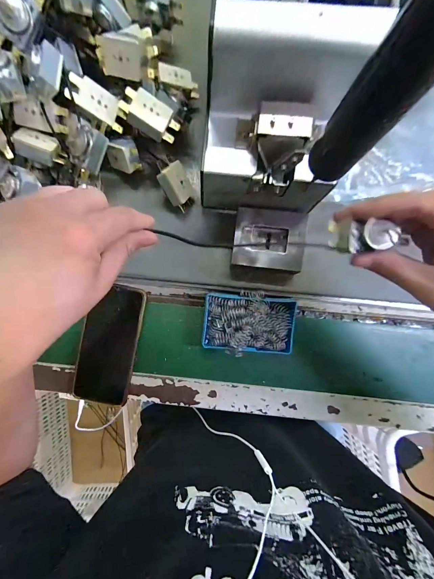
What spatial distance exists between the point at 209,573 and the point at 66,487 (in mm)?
1056

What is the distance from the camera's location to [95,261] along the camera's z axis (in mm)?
166

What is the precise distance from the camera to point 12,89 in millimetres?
253

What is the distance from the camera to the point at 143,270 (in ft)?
1.155

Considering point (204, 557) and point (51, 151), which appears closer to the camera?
point (204, 557)

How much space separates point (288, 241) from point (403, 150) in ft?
0.546

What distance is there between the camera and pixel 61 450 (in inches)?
34.68

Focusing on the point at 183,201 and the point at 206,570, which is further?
the point at 183,201

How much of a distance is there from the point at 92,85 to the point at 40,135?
0.239 feet

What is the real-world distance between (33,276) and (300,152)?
23.3 centimetres

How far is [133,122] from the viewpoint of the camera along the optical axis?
29.1cm

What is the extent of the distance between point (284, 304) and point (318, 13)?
0.800 ft

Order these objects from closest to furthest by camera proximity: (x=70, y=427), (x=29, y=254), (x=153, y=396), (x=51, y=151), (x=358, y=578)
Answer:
(x=29, y=254) < (x=358, y=578) < (x=51, y=151) < (x=153, y=396) < (x=70, y=427)

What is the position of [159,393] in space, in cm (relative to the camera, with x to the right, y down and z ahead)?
(-8.3, 15.0, 34.7)

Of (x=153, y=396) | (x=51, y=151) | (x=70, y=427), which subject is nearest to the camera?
(x=51, y=151)

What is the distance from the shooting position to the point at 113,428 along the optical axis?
0.962m

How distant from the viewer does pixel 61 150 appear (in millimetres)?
295

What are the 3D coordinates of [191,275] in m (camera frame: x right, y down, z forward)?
(-0.038, -0.013, 0.356)

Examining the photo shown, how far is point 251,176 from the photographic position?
0.886ft

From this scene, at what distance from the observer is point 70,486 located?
879 mm

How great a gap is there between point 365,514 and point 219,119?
39.3 centimetres

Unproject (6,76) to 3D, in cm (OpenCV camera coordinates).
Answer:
(-19.2, -18.7, 25.1)

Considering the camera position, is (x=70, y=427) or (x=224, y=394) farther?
(x=70, y=427)
